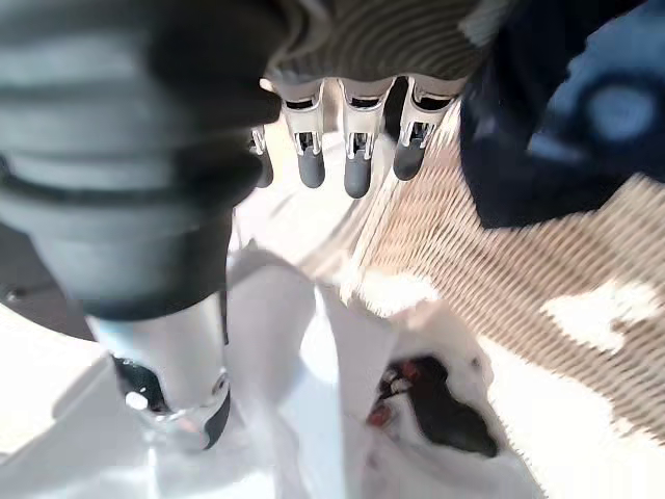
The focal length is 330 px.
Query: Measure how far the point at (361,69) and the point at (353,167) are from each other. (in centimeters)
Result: 6.9 cm
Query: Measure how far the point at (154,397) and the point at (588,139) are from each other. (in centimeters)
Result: 19.6 cm
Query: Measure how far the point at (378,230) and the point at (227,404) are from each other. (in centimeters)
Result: 21.7 cm
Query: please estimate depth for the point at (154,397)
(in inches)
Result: 3.4 in
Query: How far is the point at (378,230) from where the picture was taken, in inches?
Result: 11.4 in
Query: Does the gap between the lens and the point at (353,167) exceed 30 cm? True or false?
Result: false
